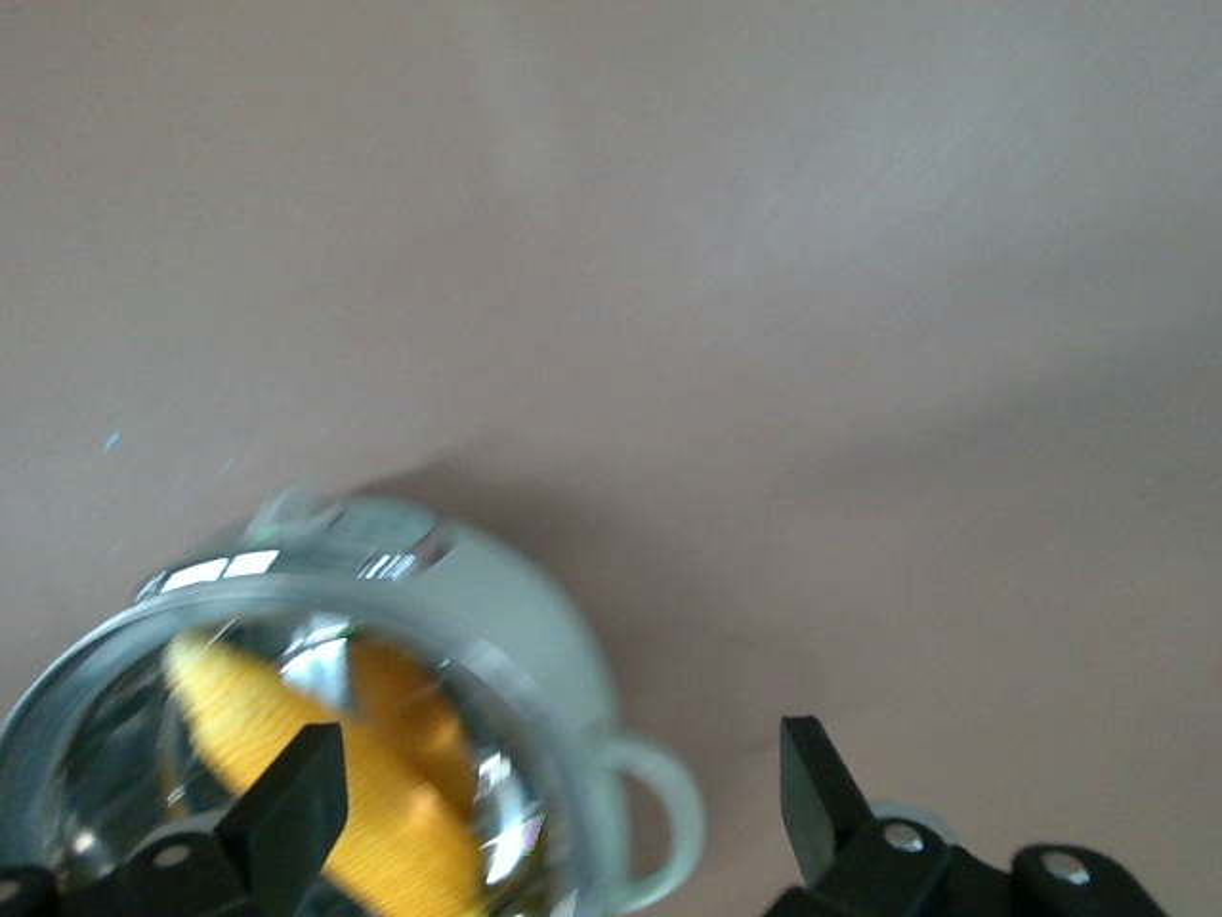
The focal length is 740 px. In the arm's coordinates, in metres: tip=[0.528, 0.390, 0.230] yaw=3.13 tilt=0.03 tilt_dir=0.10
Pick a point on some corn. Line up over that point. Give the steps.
Corn: at (405, 858)
Where the gripper would land: (605, 525)
Error right in the picture: about -0.079 m
Error up in the picture: about -0.113 m
Picture right, in the arm's axes = (cos(yaw), sin(yaw)) = (cos(3.13), sin(3.13)) = (-1.000, 0.012)
Picture up, in the arm's axes = (-sin(yaw), cos(yaw)) = (-0.012, -1.000)
Move = error right * picture right + error up * picture up = -0.079 * (-1.000, 0.012) + (-0.113) * (-0.012, -1.000) = (0.080, 0.112) m
New position = tip + move = (0.528, 0.390) + (0.080, 0.112) = (0.608, 0.502) m
Distance to move = sqrt(0.080^2 + 0.112^2) = 0.138 m
Lined up before moving (within 0.02 m)? 0.138 >= 0.02, so no
